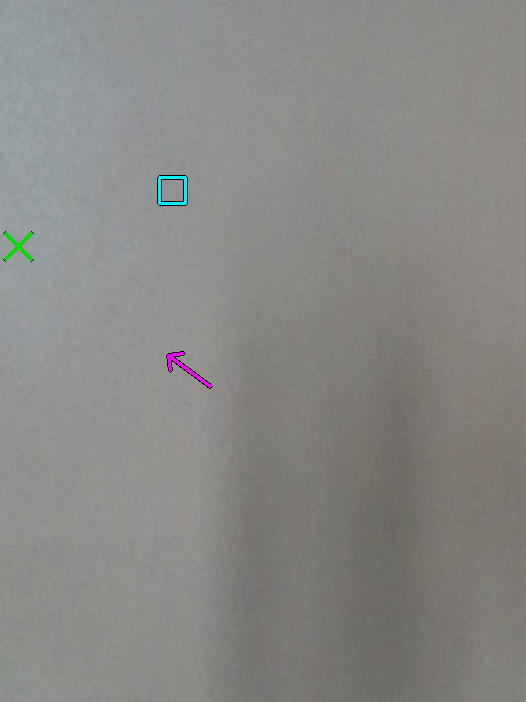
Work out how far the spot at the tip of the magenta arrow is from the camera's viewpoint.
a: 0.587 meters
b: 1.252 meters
a
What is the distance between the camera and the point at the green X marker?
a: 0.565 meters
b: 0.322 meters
a
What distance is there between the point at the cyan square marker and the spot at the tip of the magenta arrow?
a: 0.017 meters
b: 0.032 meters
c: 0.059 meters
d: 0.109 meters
d
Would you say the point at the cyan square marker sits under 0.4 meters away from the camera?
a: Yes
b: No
b
